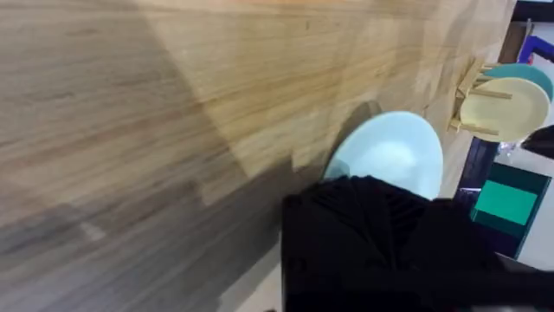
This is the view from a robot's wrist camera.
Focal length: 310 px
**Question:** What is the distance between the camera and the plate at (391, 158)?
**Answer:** 21.3 cm

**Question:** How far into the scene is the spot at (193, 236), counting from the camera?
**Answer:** 12.1 cm

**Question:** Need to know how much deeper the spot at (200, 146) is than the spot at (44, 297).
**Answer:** 2.8 cm

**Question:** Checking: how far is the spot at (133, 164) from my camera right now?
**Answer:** 9.3 cm

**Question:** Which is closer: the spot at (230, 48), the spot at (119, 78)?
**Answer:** the spot at (119, 78)

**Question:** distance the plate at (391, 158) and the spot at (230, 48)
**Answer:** 14.5 cm

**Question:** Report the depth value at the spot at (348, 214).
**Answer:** 15.4 cm

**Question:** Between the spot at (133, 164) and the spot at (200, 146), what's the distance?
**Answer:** 2.5 cm

